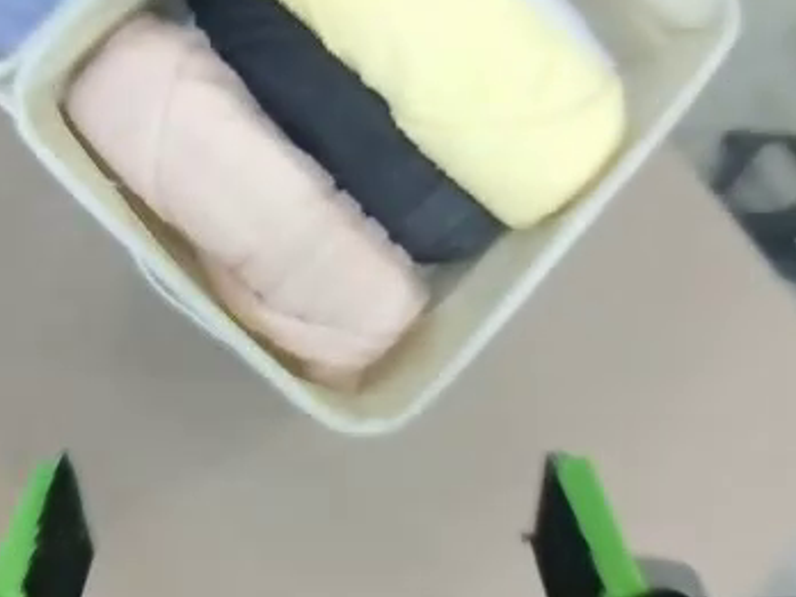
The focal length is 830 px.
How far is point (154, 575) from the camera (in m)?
0.47
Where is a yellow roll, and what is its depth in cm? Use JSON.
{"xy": [483, 81], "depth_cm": 34.6}
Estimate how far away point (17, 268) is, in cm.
46.2
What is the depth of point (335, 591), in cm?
47.9
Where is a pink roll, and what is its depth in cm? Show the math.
Location: (309, 275)
Edge pixels: (194, 244), (297, 150)
Apparent span = √((297 - 194)² + (244 - 150)²) = 139 px
Physical span ≈ 6.8 cm
Depth = focal length · physical span / apparent span = 830 · 6.8 / 139 = 40.6 cm
